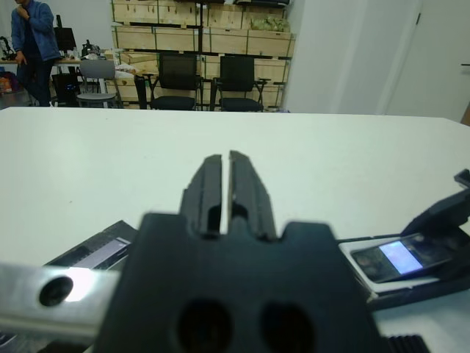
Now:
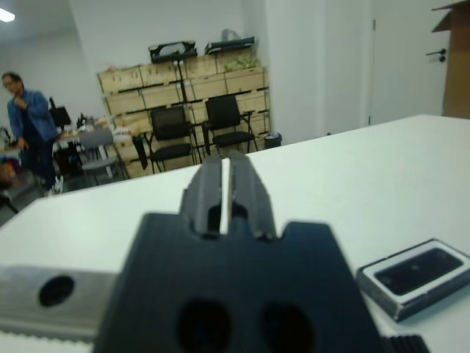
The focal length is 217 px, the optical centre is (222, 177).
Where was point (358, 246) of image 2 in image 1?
[338, 223]
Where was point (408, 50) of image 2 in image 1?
[445, 55]
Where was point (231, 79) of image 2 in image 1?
[254, 39]
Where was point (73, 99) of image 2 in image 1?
[81, 22]
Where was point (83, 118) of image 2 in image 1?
[88, 46]
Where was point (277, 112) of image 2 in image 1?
[292, 87]
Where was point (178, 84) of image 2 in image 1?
[196, 30]
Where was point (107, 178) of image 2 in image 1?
hidden
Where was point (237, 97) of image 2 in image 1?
[256, 60]
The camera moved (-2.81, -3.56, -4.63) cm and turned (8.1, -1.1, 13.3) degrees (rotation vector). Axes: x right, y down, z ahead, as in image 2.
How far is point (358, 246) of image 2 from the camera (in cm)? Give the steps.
In image 1: (338, 223)
Lens distortion: small
With the camera's turn undone = (338, 223) rotated by (-8.1, 1.1, -13.3) degrees = (359, 226)
Parallax in y = 226 − 246 = -20 px
Pixels from centre = 226 − 177 = 49 px
Depth = (focal length × move down − pixels from centre × move ahead) / parallax = (217 × (-3.56) − 49 × (-4.63)) / (-20) = (-772.52 − (-226.87)) / (-20) = -545.65 / (-20) = 27.3 cm
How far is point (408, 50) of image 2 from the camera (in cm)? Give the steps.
In image 1: (445, 55)
Lens distortion: too large to triangulate
Depth by eye ≈ 187.6 cm
